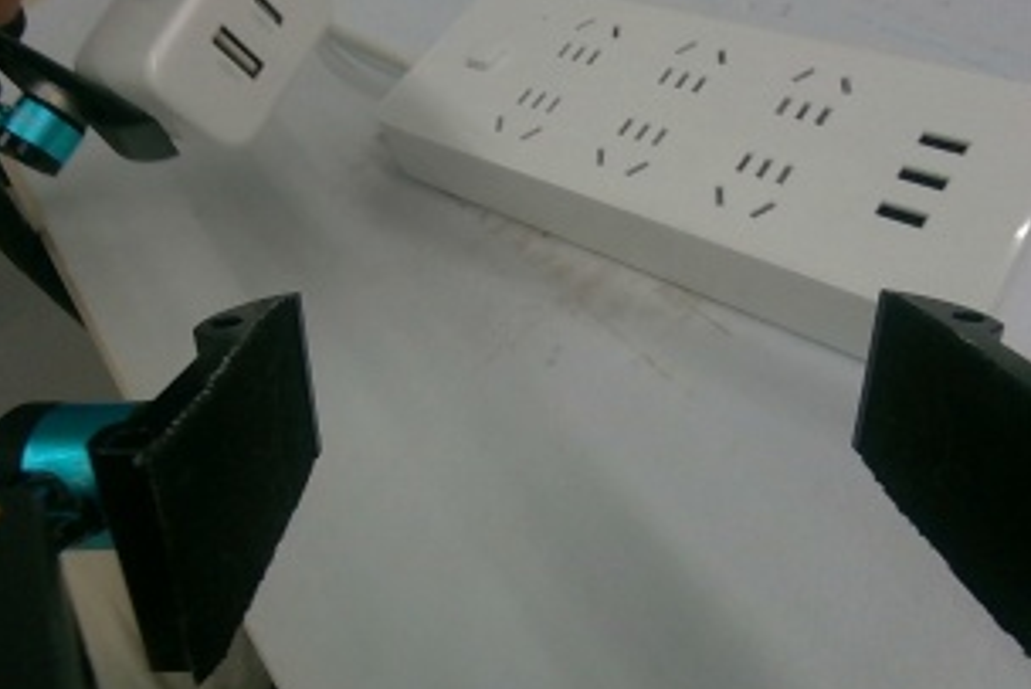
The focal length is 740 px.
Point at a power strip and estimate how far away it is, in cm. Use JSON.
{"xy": [802, 174], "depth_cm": 21.1}
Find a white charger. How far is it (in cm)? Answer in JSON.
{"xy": [201, 42], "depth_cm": 15.7}
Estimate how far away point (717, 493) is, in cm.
20.2
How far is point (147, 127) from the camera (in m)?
0.175
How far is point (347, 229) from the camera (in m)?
0.291
